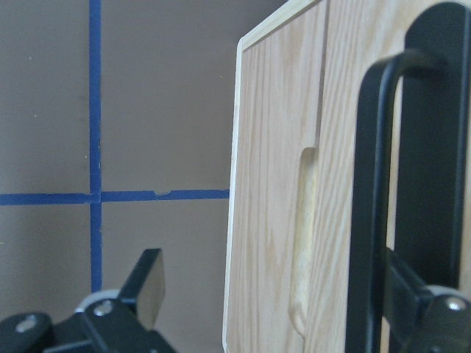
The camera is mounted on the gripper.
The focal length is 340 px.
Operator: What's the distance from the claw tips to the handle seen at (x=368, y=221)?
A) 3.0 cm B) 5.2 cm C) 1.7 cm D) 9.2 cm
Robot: B
